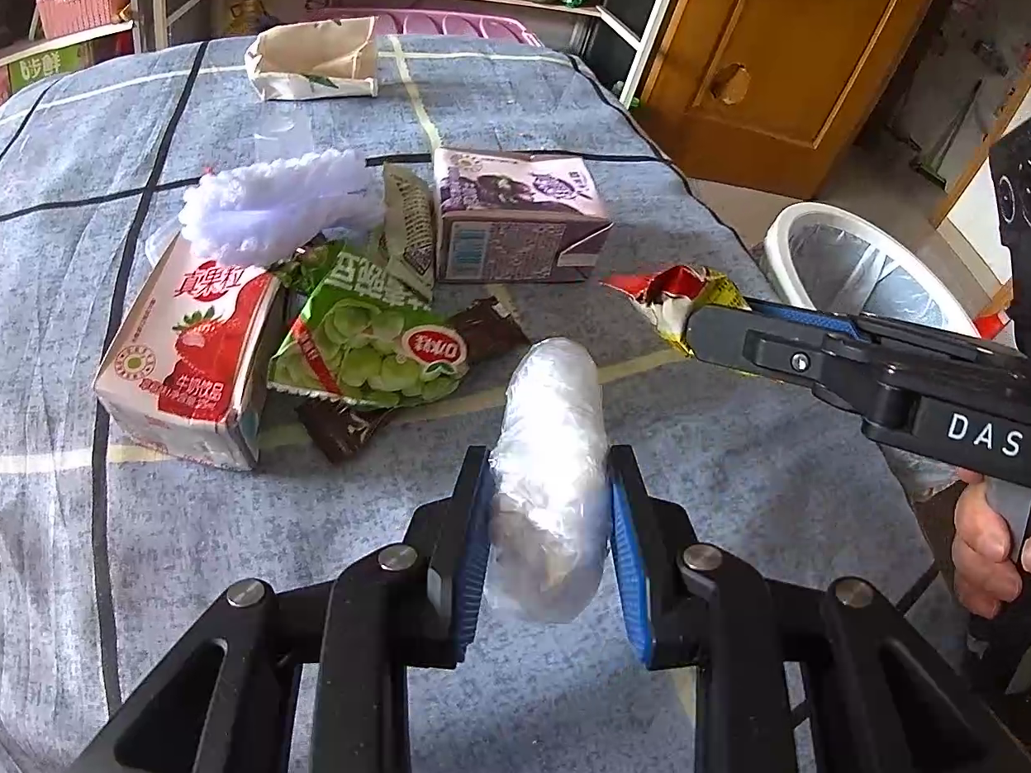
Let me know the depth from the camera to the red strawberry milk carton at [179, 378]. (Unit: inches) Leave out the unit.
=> 4.7
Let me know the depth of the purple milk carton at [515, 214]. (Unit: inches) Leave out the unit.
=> 7.7
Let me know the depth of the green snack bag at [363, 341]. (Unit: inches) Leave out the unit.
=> 5.7
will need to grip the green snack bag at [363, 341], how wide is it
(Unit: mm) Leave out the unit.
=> 39
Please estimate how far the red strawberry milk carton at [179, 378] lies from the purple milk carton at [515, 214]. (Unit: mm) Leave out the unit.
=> 135
